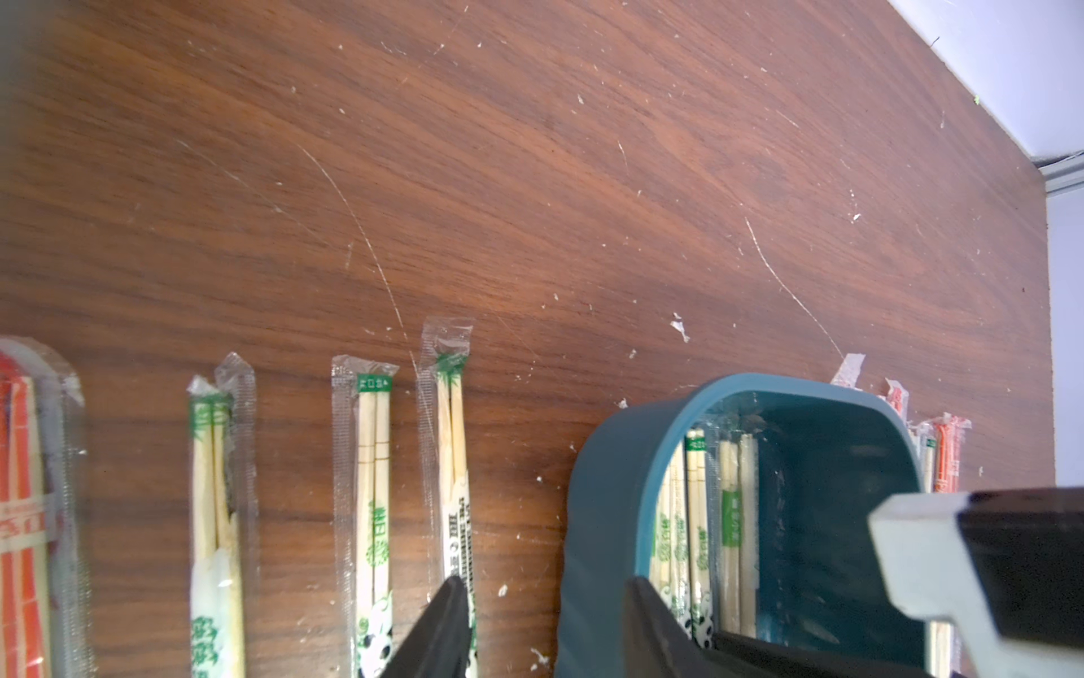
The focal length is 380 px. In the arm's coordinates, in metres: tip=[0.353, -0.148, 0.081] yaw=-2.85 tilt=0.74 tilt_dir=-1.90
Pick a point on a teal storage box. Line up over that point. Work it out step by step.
Teal storage box: pixel (837, 450)
Spot straight below the gripper: (471, 521)
Error right in the image ~ 0.186 m
Error up in the image ~ 0.019 m
Image right, in the arm's axes = (cos(yaw), sin(yaw)) = (cos(-2.85), sin(-2.85)) = (-0.958, -0.287)
Image up, in the arm's axes = (-sin(yaw), cos(yaw)) = (0.287, -0.958)
Move = error right * image right + error up * image up = 0.186 * (-0.958, -0.287) + 0.019 * (0.287, -0.958) = (-0.173, -0.072) m
Target = tip + move = (0.353, -0.148) + (-0.173, -0.072) = (0.180, -0.220) m
Distance to move = sqrt((-0.173)**2 + (-0.072)**2) = 0.187 m
Lined up to begin with (within 0.02 m)? 0.187 >= 0.02, so no
